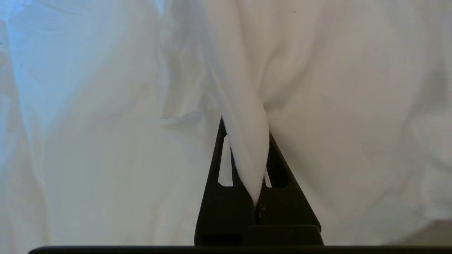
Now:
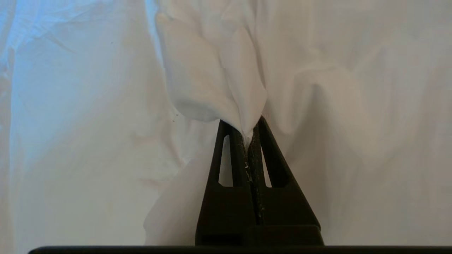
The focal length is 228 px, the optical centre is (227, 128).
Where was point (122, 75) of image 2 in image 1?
[126, 31]
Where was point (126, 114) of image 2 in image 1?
[136, 68]
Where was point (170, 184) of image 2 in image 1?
[190, 126]
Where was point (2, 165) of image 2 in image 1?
[18, 135]
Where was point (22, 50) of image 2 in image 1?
[14, 20]
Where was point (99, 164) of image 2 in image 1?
[117, 119]
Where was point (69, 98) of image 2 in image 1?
[75, 61]
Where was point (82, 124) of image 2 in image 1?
[93, 84]
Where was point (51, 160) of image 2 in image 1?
[68, 123]
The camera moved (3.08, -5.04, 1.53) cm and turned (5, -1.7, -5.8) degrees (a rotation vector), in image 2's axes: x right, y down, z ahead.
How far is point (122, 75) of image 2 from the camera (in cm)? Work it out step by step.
In image 1: (126, 31)
Lens distortion: small
Corrected for the turn = (126, 31) rotated by (-5, 1.7, 5.8) degrees = (146, 46)
Disparity in y = 46 - 75 = -29 px
Pixels from centre = 46 - 128 = -82 px
Depth = (focal length * move down - pixels from centre * move ahead) / disparity = (228 * (-5.04) - (-82) * 1.53) / (-29) = (-1149.12 - (-125.46)) / (-29) = -1023.66 / (-29) = 35.3 cm
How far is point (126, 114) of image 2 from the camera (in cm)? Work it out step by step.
In image 1: (136, 68)
Lens distortion: small
Corrected for the turn = (136, 68) rotated by (-5, 1.7, 5.8) degrees = (151, 81)
Disparity in y = 81 - 114 = -33 px
Pixels from centre = 81 - 128 = -47 px
Depth = (focal length * move down - pixels from centre * move ahead) / disparity = (228 * (-5.04) - (-47) * 1.53) / (-33) = (-1149.12 - (-71.91)) / (-33) = -1077.21 / (-33) = 32.6 cm
